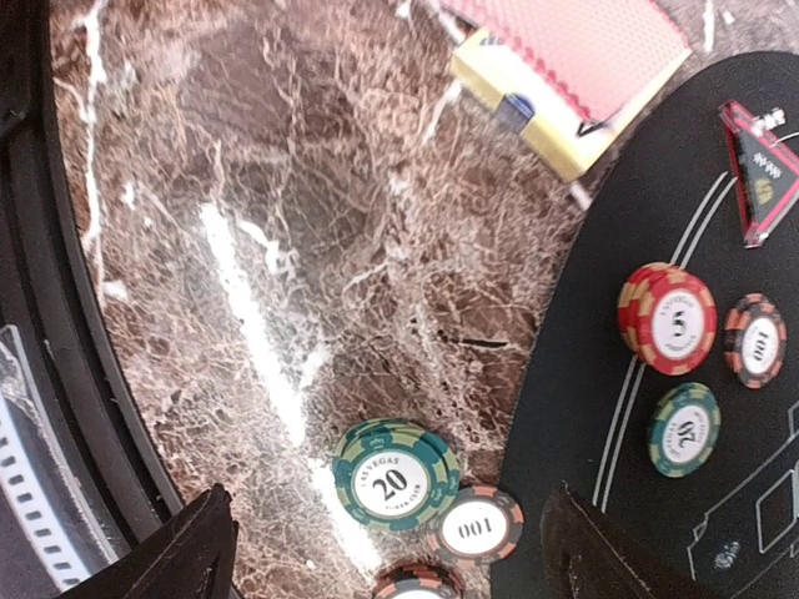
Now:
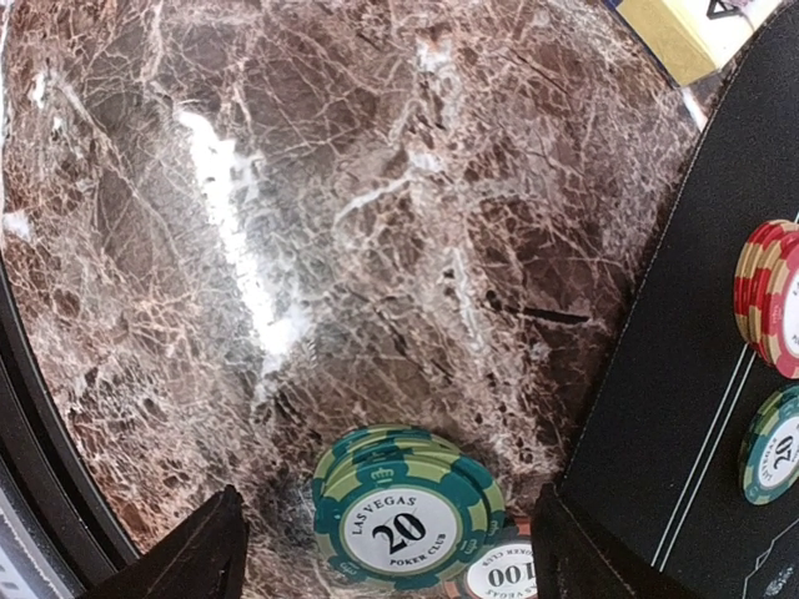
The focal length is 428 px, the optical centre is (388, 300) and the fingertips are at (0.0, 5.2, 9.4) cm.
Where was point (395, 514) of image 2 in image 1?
[386, 471]
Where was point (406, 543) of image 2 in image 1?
[395, 492]
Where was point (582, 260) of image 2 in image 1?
[499, 306]
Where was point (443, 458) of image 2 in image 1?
[415, 432]
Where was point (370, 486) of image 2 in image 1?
[369, 450]
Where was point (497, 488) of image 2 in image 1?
[453, 456]
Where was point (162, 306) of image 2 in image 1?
[232, 346]
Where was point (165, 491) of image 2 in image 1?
[227, 476]
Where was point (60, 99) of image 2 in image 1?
[148, 204]
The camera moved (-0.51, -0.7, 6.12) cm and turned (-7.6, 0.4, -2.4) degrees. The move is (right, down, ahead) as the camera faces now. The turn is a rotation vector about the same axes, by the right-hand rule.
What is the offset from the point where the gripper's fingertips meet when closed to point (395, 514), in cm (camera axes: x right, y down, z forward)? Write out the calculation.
Match in image 1: (386, 471)
Lens distortion: large, but it has little effect on this depth
With the camera's turn undone = (386, 471) rotated by (7.6, -0.4, 2.4) degrees = (377, 408)
Shift in y = 408 - 514 = -106 px
Pixels from centre = 408 - 300 = 108 px
Depth = (focal length · move down - pixels from centre · move ahead) / shift = (428 · (-0.7) - 108 · 6.12) / (-106) = (-299.6 - 660.96) / (-106) = -960.56 / (-106) = 9.1 cm
Right of the camera ≈ 0.2 cm
Down from the camera ≈ 5.0 cm
From the fingertips = (right, down, depth) - fingertips = (0.2, 5.0, 9.1) - (0.0, 5.2, 9.4) = (0.2, -0.2, -0.3) cm
Would the fingertips close on that exact spot? yes
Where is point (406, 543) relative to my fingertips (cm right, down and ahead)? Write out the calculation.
Match in image 1: (395, 492)
Lens distortion: large, but it has little effect on this depth
With the camera's turn undone = (395, 492) rotated by (7.6, -0.4, 2.4) degrees = (385, 427)
Shift in y = 427 - 543 = -116 px
Pixels from centre = 427 - 300 = 127 px
Depth = (focal length · move down - pixels from centre · move ahead) / shift = (428 · (-0.7) - 127 · 6.12) / (-116) = (-299.6 - 777.24) / (-116) = -1076.84 / (-116) = 9.3 cm
Right of the camera ≈ 0.4 cm
Down from the camera ≈ 5.9 cm
From the fingertips = (right, down, depth) - fingertips = (0.4, 5.9, 9.3) - (0.0, 5.2, 9.4) = (0.4, 0.7, -0.1) cm
Would the fingertips close on that exact spot? yes
